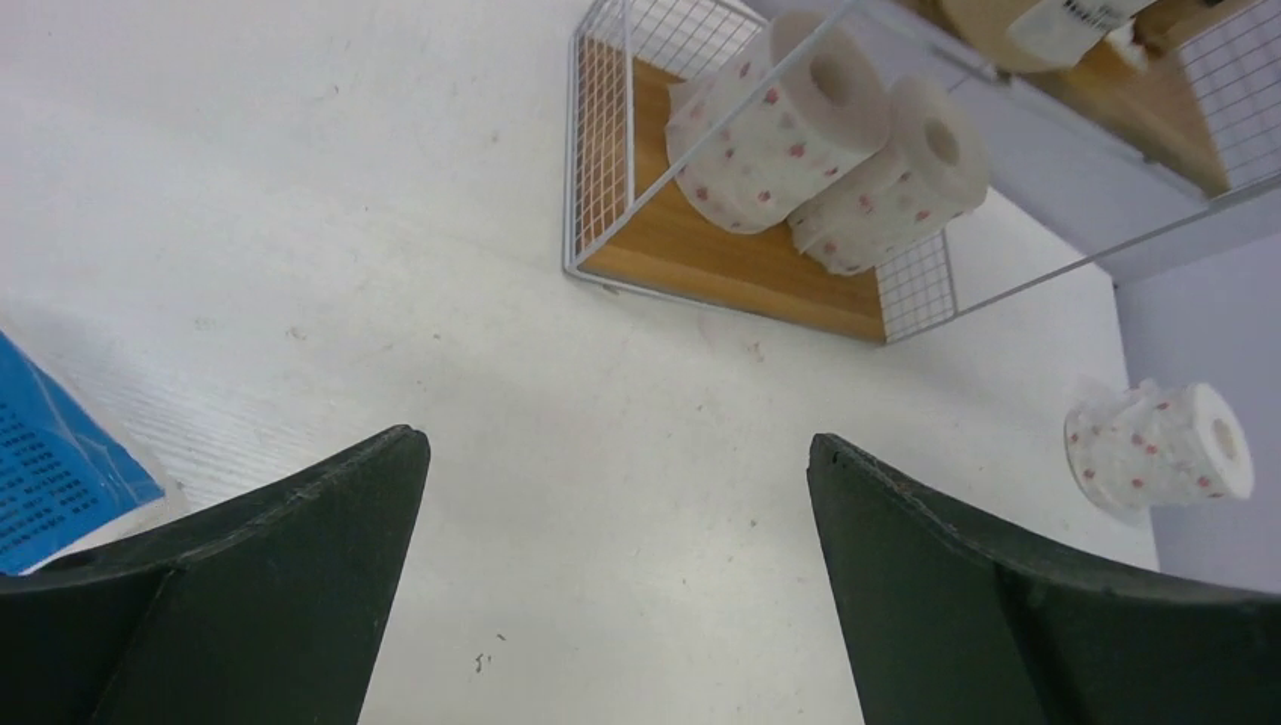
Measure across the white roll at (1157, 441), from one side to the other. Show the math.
Actual size ≈ 11.9 cm
Edge pixels: (1153, 383), (1163, 504)
Size in the image = √((1163 − 1153)² + (504 − 383)²) = 121 px
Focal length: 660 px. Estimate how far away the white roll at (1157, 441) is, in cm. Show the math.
Distance from the camera = focal length × actual size / size in the image = 660 × 11.9 / 121 = 64.9 cm
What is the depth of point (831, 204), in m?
0.494
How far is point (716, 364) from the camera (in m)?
0.472
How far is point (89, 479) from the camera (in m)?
0.202
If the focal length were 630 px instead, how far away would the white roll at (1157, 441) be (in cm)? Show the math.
Distance from the camera = focal length × actual size / size in the image = 630 × 11.9 / 121 = 62.0 cm
